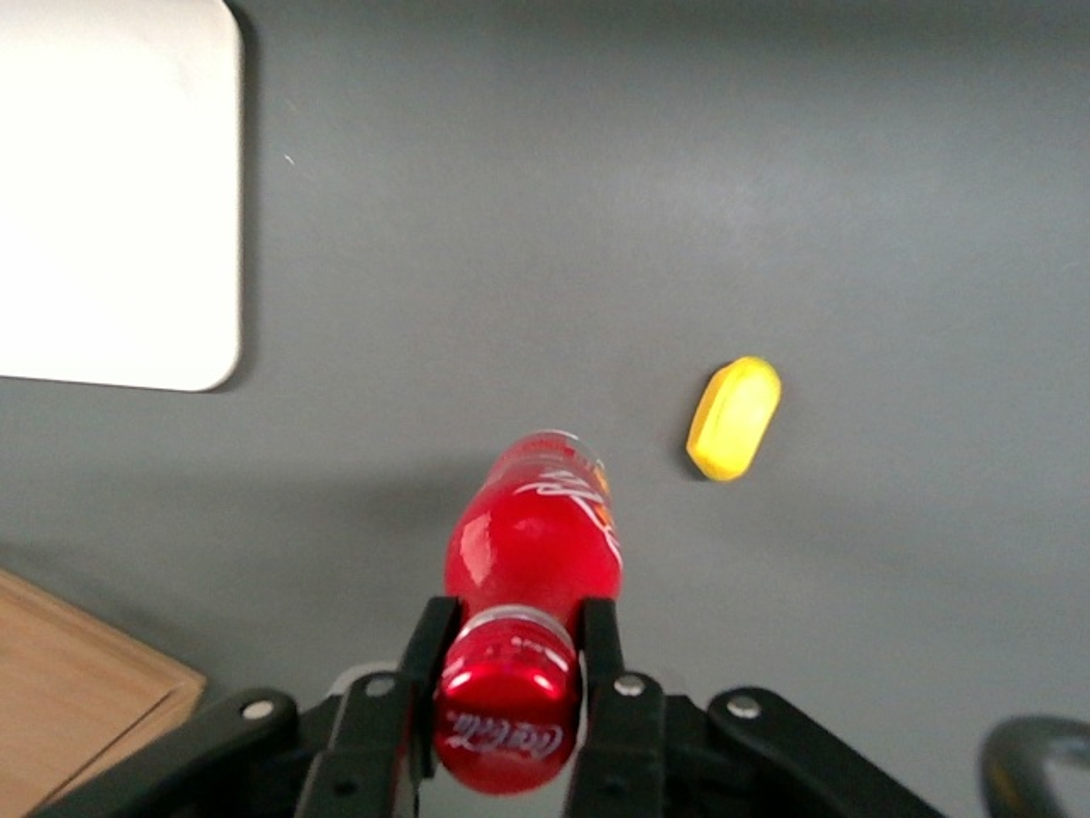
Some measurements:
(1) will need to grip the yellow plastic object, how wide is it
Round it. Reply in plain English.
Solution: Something like 5 cm.
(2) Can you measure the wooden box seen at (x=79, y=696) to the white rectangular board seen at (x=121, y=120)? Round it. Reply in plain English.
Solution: The distance is about 39 cm.
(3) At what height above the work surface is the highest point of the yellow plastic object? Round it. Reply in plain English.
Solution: Its top is 4 cm up.
